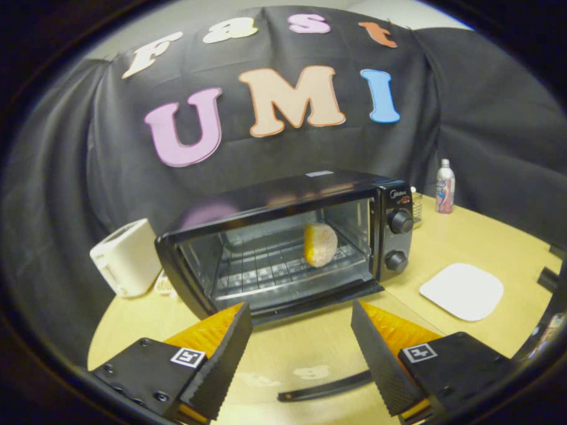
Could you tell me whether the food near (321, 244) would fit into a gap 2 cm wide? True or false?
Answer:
false
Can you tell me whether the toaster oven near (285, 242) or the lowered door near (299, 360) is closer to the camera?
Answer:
The toaster oven near (285, 242) and the lowered door near (299, 360) differ in depth, and the closer of them is the lowered door.
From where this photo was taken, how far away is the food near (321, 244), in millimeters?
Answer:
The food near (321, 244) has a depth from the camera of 270 mm.
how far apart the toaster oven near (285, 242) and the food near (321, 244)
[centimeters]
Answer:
As the crow flies, the toaster oven near (285, 242) to the food near (321, 244) is 14.3 cm.
